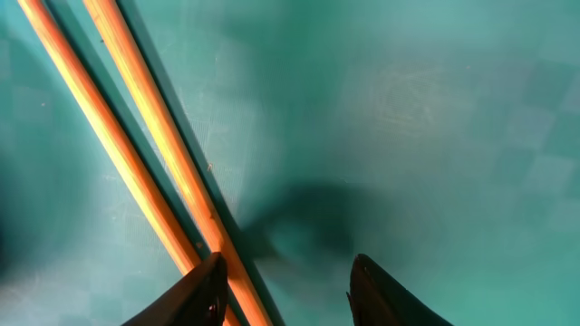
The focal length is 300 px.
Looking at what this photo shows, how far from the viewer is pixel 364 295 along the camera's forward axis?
0.263 ft

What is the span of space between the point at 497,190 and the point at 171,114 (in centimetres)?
10.6

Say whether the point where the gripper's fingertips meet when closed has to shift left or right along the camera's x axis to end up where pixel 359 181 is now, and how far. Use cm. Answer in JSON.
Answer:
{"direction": "right", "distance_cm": 2.3}

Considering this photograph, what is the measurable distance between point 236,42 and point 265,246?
6.8cm

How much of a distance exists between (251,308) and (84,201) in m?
0.070

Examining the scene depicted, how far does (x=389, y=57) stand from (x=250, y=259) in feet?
0.264

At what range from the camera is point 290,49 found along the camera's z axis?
84 mm

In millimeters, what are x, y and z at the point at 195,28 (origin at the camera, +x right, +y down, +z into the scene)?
(-26, -38, 84)

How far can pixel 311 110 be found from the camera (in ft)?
0.292

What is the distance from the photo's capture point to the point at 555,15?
0.257 feet

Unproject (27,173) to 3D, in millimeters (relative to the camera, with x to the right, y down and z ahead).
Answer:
(-89, 4, 99)

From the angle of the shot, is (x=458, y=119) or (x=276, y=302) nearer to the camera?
(x=458, y=119)

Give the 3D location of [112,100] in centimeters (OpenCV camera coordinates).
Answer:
(-5.4, -1.9, 9.1)

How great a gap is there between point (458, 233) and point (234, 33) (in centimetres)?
9.6

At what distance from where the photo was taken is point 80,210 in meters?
0.103

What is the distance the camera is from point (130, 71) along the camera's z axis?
0.278 ft

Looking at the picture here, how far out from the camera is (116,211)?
103 millimetres

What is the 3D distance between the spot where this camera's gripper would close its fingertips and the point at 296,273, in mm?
13

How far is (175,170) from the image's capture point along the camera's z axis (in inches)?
3.67

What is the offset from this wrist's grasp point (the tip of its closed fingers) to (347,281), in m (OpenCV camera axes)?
(0.022, 0.008, 0.012)

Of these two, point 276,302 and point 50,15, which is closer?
point 50,15

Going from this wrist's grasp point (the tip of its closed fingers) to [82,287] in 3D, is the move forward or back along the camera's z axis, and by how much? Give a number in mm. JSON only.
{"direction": "forward", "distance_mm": 18}

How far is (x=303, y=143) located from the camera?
9.2 centimetres

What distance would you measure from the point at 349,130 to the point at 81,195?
94mm

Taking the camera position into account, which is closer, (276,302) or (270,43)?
(270,43)
